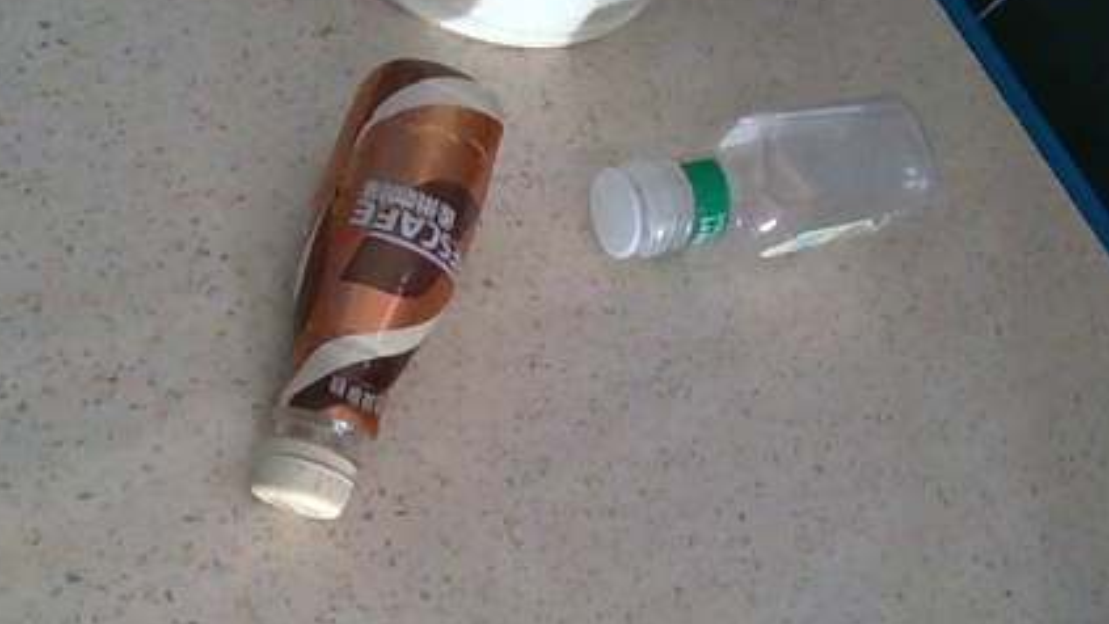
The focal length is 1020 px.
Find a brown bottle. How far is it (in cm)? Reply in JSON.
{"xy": [402, 192], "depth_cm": 35.0}
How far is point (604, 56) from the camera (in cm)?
49.2
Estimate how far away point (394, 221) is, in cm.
34.6
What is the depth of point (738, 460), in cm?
43.9
